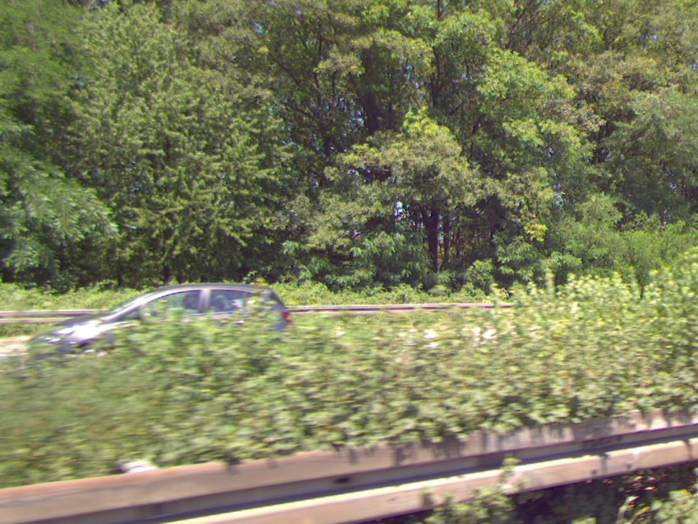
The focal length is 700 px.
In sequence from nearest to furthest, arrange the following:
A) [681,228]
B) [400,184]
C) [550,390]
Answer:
1. [550,390]
2. [400,184]
3. [681,228]

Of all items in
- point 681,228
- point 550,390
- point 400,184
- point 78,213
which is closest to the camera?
point 550,390

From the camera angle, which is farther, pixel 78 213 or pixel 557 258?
pixel 557 258

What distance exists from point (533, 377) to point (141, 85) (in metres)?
27.1

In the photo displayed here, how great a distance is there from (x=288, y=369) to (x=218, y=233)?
26.4 metres

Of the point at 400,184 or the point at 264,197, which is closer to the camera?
the point at 400,184

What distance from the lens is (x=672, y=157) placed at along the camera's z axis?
33.8 meters

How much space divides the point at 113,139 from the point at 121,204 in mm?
2270

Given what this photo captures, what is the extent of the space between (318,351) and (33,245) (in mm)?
23743

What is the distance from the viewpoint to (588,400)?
3100 millimetres

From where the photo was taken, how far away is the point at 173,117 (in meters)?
28.3

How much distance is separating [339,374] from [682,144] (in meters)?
35.2

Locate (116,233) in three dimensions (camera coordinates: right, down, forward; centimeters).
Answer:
(-776, -96, 2570)

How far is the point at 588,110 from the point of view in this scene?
33.5 meters

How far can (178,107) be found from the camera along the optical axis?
27816 mm

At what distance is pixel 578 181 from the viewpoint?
34962 mm

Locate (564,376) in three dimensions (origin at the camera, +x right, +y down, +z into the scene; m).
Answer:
(1.06, 0.54, 3.32)

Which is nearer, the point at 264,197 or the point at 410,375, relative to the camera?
the point at 410,375

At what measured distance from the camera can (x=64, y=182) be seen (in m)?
27.0

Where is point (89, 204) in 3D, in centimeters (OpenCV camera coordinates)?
(-860, -191, 2567)

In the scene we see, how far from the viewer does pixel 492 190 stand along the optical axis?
1211 inches

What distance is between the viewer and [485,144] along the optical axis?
1245 inches

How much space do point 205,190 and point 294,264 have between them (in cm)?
576
